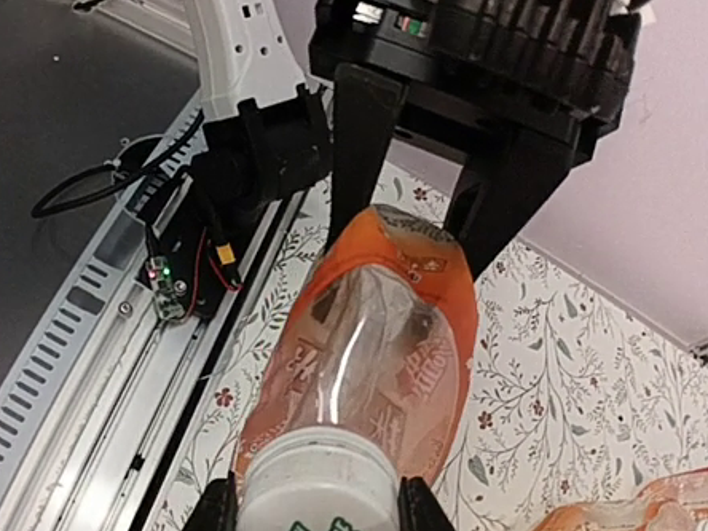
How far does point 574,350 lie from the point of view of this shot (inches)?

23.7

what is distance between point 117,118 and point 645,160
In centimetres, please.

56.6

